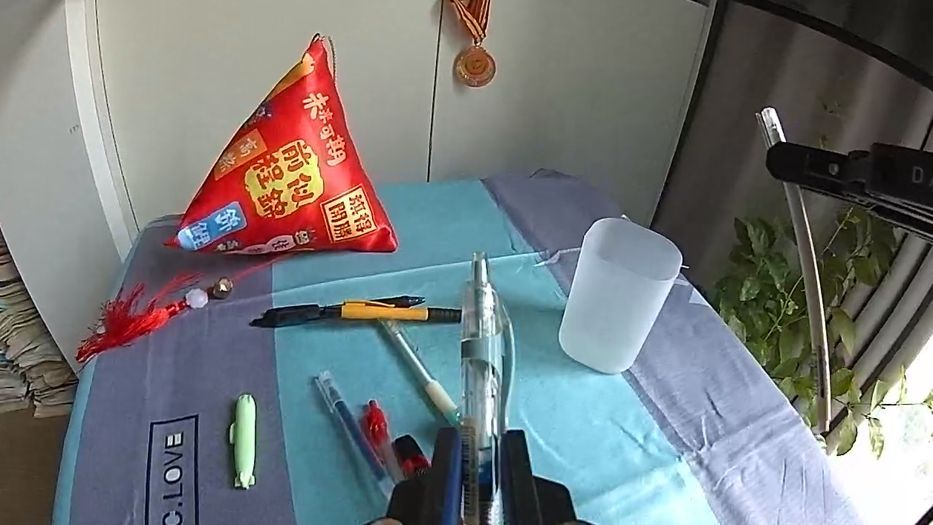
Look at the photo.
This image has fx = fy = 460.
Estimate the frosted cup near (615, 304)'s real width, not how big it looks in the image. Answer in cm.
6.8 cm, roughly.

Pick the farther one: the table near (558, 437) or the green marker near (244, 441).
The farther one is the table.

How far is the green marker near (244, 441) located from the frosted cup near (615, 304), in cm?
About 26.1 cm.

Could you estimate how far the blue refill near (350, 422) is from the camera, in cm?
27.7 cm or so.

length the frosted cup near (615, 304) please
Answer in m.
0.117 m.

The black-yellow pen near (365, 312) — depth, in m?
I'd say 0.338 m.

